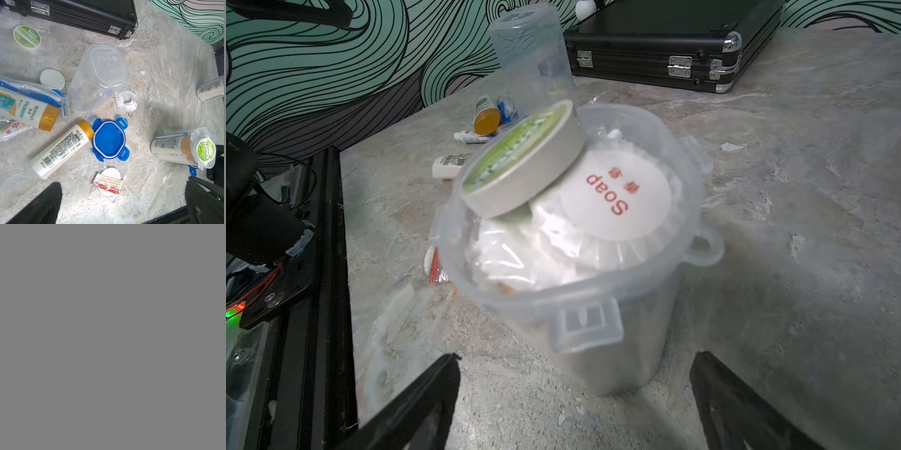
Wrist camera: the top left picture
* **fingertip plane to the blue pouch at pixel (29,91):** 14 cm
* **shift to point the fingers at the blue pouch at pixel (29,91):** 16 cm to the left, 3 cm up
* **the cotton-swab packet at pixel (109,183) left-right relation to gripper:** Left
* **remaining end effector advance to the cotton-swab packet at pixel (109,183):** 13 cm
